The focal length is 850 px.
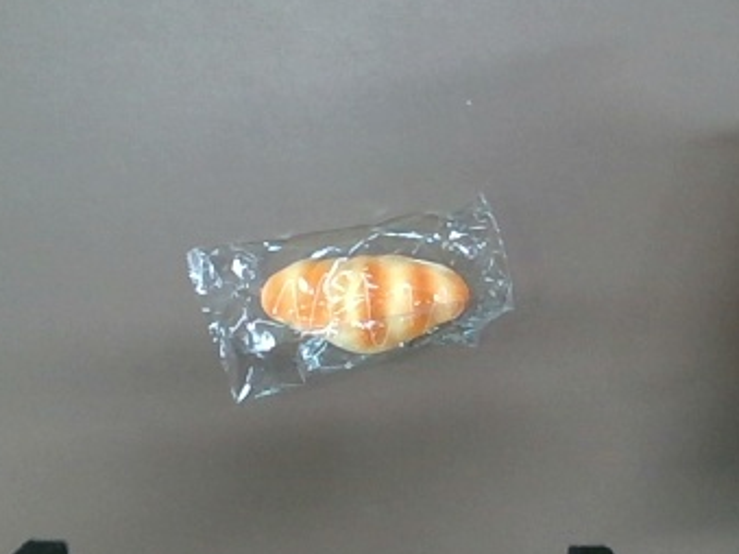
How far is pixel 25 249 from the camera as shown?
1.700ft

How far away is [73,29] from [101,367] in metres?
0.207

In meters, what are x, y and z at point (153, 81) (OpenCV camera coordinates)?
(-0.131, -0.119, 0.510)

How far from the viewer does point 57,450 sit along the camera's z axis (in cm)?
53.8

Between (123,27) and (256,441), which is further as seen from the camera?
(256,441)

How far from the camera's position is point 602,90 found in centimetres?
53.1

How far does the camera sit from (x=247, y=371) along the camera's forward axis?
526 millimetres

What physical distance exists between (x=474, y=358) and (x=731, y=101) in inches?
9.24

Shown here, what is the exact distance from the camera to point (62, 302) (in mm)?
524

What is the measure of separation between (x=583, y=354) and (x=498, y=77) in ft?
0.616

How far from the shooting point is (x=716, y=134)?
1.774 feet

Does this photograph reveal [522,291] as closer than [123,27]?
No

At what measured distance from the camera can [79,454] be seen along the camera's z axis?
1.769 ft

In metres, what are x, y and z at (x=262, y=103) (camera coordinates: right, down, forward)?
(-0.066, -0.107, 0.517)

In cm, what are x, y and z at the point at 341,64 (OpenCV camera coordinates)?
(-1.8, -13.1, 51.7)

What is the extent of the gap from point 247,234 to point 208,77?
0.324ft

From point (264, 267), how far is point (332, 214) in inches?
2.09

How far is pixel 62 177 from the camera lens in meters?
0.513

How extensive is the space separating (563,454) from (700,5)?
0.303 metres

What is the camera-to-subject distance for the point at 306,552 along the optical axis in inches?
22.03

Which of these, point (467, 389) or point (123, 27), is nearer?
point (123, 27)
